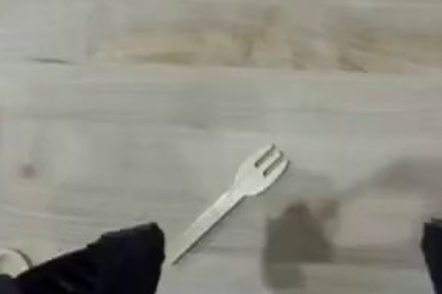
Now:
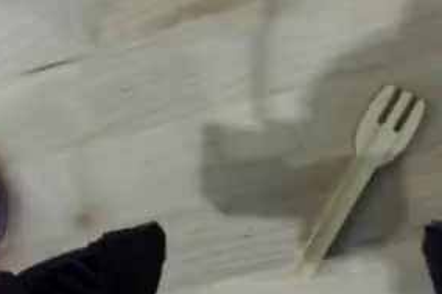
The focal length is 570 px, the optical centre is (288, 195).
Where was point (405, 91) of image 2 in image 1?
[276, 150]
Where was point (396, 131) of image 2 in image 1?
[263, 175]
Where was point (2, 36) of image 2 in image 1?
[29, 31]
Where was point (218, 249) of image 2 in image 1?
[115, 223]
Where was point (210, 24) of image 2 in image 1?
[169, 70]
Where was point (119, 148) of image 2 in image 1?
[75, 129]
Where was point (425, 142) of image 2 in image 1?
[281, 190]
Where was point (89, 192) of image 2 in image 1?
[41, 153]
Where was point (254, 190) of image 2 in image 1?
[157, 188]
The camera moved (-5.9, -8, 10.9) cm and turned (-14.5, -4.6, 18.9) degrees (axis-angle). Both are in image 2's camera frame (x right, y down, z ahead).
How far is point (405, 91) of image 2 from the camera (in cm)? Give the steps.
In image 1: (276, 150)
Lens distortion: small
Corrected for the turn = (276, 150) rotated by (14.5, 4.6, -18.9) degrees = (283, 0)
Parallax in x = 283 - 405 = -122 px
Pixels from centre = 283 - 288 = -5 px
Depth = (focal length * move right - pixels from centre * move ahead) / parallax = (570 * (-5.9) - (-5) * 10.9) / (-122) = (-3363 - (-54.5)) / (-122) = -3308.5 / (-122) = 27.1 cm
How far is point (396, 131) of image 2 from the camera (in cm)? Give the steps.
In image 1: (263, 175)
Lens distortion: small
Corrected for the turn = (263, 175) rotated by (14.5, 4.6, -18.9) degrees = (278, 31)
Parallax in x = 278 - 396 = -118 px
Pixels from centre = 278 - 288 = -10 px
Depth = (focal length * move right - pixels from centre * move ahead) / parallax = (570 * (-5.9) - (-10) * 10.9) / (-118) = (-3363 - (-109)) / (-118) = -3254 / (-118) = 27.6 cm
